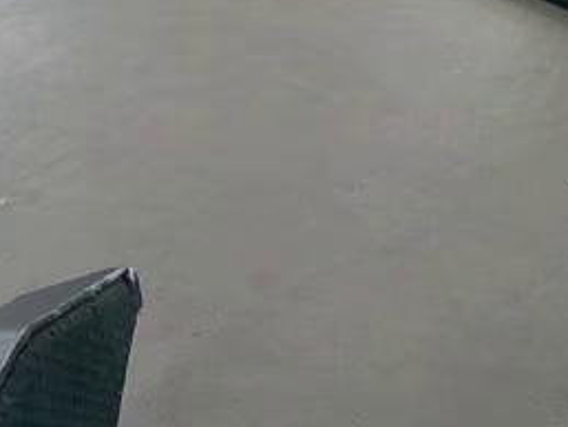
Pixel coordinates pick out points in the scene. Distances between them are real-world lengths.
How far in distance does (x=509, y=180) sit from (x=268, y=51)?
6.7cm

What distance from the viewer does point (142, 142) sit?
18.3 cm

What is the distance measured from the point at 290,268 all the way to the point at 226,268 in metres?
0.01

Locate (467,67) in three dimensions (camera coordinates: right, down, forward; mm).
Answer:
(43, -34, 201)

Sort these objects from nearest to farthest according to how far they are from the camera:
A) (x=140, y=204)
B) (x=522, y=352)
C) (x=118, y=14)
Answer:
1. (x=522, y=352)
2. (x=140, y=204)
3. (x=118, y=14)

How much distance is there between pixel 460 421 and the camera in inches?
5.16

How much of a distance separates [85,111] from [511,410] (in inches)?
4.36

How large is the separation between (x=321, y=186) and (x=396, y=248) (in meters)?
0.02

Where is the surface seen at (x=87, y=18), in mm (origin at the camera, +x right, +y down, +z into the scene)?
(-48, -48, 219)

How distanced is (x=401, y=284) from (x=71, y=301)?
0.08 meters

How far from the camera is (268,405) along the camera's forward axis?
0.14 meters

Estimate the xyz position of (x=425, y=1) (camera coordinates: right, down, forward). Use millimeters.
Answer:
(37, -55, 224)

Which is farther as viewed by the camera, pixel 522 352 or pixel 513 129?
pixel 513 129

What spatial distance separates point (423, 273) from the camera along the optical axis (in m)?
0.15

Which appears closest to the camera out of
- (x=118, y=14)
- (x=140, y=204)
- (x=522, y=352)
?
(x=522, y=352)

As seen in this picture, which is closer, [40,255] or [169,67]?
[40,255]

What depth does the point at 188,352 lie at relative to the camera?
5.64 inches

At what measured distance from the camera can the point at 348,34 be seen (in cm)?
21.2

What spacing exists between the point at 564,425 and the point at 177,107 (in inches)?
4.16

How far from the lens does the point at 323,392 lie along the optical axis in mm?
136

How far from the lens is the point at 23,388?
74 millimetres

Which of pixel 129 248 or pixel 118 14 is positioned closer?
pixel 129 248

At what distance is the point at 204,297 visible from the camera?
0.15 meters
